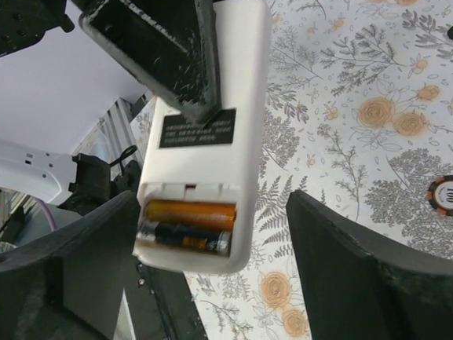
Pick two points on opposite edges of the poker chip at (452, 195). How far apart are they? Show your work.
Real size ≈ 3.9 cm
Edges: (452, 175), (452, 216)
Size in the image = 216 − 175 = 41 px
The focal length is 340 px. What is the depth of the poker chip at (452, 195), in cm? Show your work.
Distance from the camera = focal length × real size / size in the image = 340 × 3.9 / 41 = 32.3 cm
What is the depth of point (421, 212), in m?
0.329
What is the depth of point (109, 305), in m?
0.111
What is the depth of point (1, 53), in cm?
26.6
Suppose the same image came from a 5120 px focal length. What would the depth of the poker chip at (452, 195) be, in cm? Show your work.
Distance from the camera = focal length × real size / size in the image = 5120 × 3.9 / 41 = 487.0 cm
